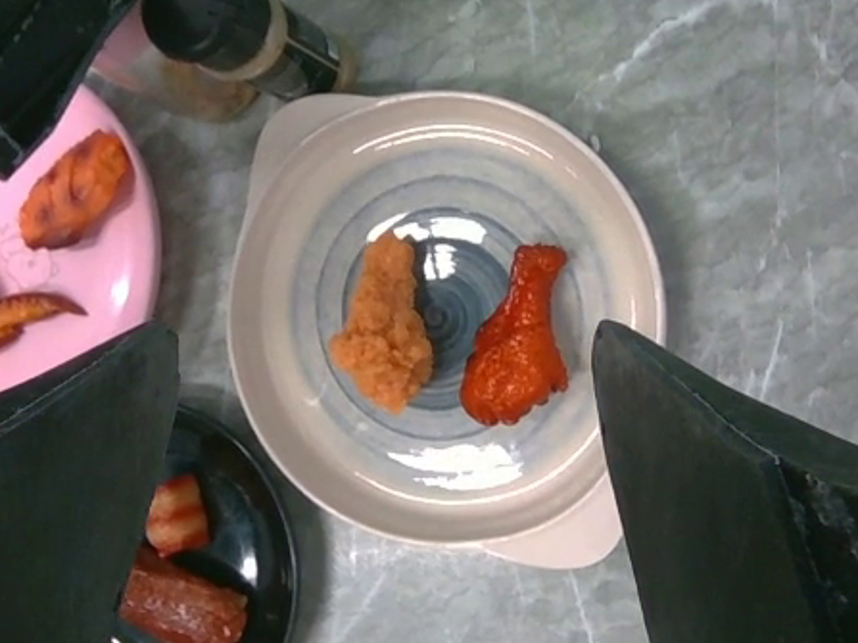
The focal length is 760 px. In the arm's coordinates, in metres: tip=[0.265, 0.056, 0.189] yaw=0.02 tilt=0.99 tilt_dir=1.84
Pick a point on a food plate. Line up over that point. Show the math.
Food plate: pixel (108, 273)
Spot straight below the gripper: (540, 315)
Offset right in the image: about -0.226 m
Offset up in the image: about 0.019 m
Image right, in the arm's axes = (cos(yaw), sin(yaw)) = (cos(0.02), sin(0.02)) = (1.000, 0.020)
Image up, in the arm's axes = (-sin(yaw), cos(yaw)) = (-0.020, 1.000)
Move = offset right * image right + offset up * image up = -0.226 * (1.000, 0.020) + 0.019 * (-0.020, 1.000) = (-0.226, 0.014) m
Goal = tip + move = (0.265, 0.056) + (-0.226, 0.014) = (0.039, 0.070) m
Distance to move = sqrt((-0.226)^2 + 0.014^2) = 0.226 m
Lined up to begin with (within 0.02 m)? 0.226 >= 0.02, so no
